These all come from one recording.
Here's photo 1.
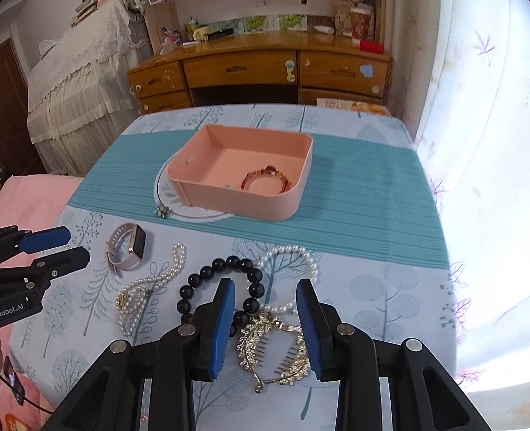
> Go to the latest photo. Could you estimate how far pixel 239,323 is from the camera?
19.8 centimetres.
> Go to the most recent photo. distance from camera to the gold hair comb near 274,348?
19.0 centimetres.
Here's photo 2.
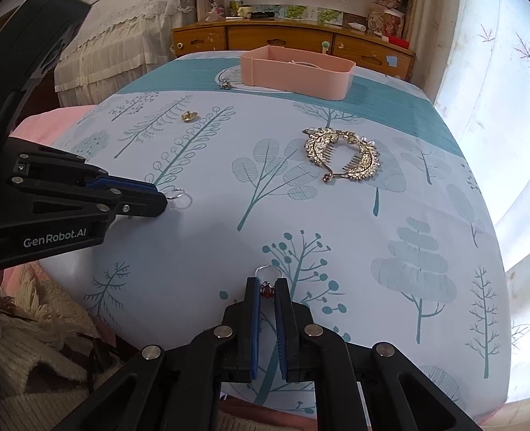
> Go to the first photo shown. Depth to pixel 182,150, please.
31.3 centimetres.
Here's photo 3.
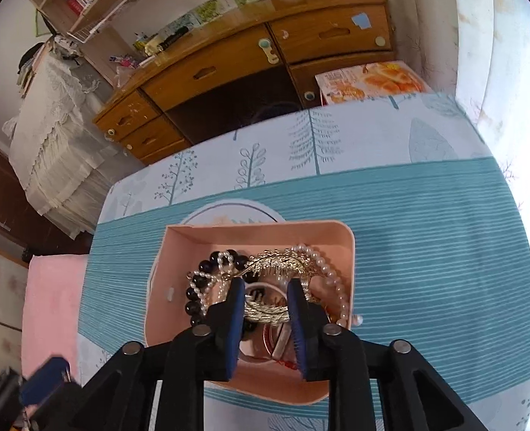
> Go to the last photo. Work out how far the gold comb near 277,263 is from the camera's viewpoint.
19.4 centimetres.
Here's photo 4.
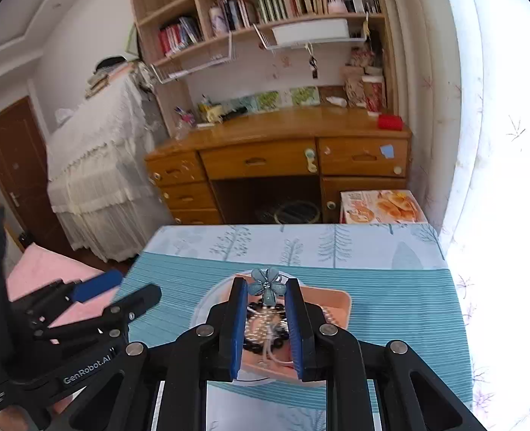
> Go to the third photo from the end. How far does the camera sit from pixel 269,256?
14.7 centimetres.
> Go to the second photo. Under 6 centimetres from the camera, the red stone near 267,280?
No.
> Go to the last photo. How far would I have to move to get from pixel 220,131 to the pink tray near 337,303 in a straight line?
96.1 centimetres.
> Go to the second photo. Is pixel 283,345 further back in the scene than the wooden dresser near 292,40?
No.
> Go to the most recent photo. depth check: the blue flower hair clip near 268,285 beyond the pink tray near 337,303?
No.
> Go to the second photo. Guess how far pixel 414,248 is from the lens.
14.8 centimetres.
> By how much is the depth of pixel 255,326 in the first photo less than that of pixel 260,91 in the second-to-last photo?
54.5 centimetres.
